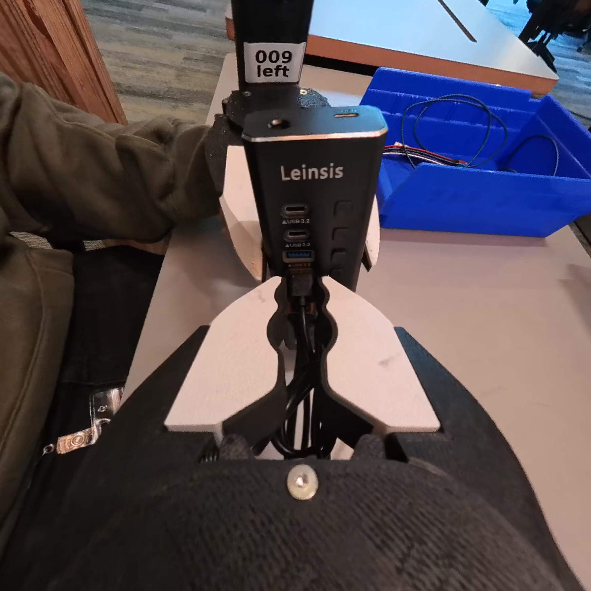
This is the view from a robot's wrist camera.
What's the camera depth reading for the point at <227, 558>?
About 4.1 centimetres.

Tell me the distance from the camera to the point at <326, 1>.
About 66.7 centimetres.

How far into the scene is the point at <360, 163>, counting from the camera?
About 9.5 centimetres.

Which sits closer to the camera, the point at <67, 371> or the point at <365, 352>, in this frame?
The point at <365, 352>.

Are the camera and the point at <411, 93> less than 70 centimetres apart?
Yes.

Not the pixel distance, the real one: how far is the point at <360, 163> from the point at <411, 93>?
About 41.7 centimetres.

